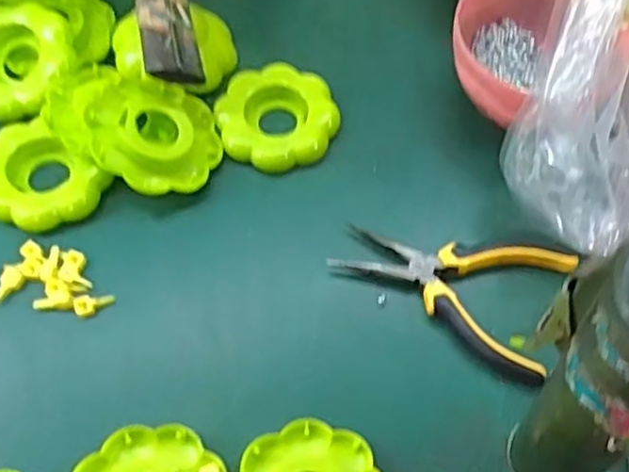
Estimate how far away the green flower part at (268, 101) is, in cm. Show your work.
Endpoints: (214, 117), (341, 117)
Actual size ≈ 9.0 cm
Size in pixels = 341 − 214 = 127 px
Focal length ≈ 660 px
Depth = focal length × actual size ÷ size in pixels = 660 × 9.0 ÷ 127 = 46.8 cm
